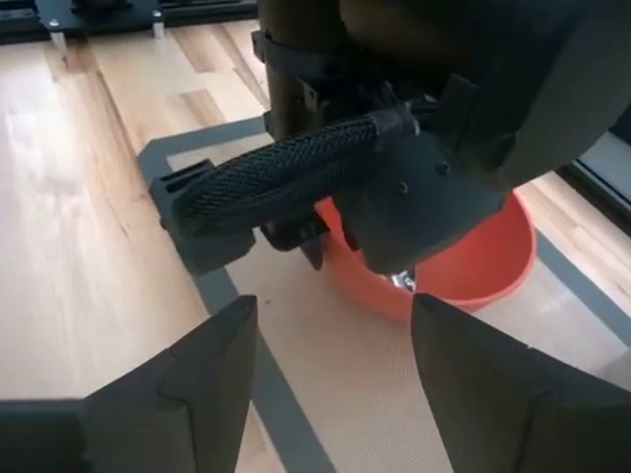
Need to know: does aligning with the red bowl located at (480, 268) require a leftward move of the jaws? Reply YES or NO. NO
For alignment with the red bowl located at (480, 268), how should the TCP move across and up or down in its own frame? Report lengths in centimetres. Right: 12.4 centimetres, then down: 7.6 centimetres.
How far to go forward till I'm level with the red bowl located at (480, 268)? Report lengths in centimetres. Roughly 19.5 centimetres.
